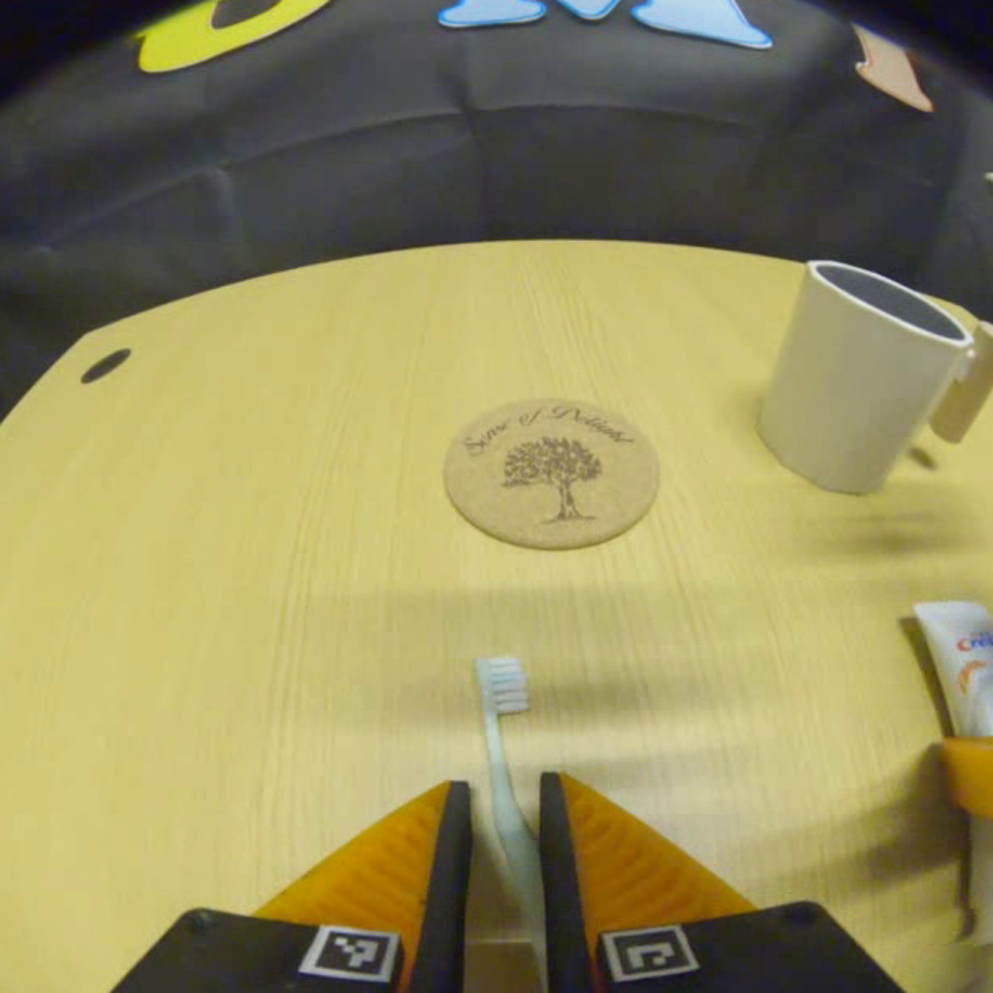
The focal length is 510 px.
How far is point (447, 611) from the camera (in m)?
0.187
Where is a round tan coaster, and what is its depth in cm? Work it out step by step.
Position in the image: (551, 463)
Opposite edges: (444, 473), (659, 473)
Span in pixels = 659 - 444 = 215 px
Physical span: about 9.3 cm
Distance = focal length * physical span / span in pixels = 510 * 9.3 / 215 = 22.1 cm
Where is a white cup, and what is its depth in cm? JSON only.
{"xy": [876, 353], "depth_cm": 14.2}
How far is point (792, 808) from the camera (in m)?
0.137
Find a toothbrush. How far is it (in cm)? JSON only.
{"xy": [501, 675], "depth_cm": 17.0}
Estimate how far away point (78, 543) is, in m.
0.222
